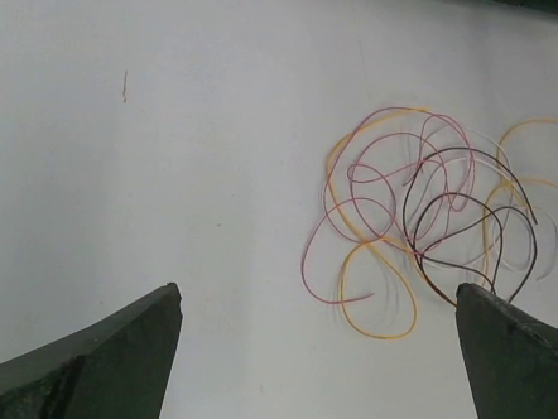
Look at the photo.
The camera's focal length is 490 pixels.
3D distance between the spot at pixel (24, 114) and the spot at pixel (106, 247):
0.108 metres
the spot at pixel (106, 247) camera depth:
0.351 metres
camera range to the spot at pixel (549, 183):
0.484 metres
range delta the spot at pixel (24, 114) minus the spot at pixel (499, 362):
0.250 metres
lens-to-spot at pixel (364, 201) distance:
0.419 metres
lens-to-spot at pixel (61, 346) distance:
0.101 metres
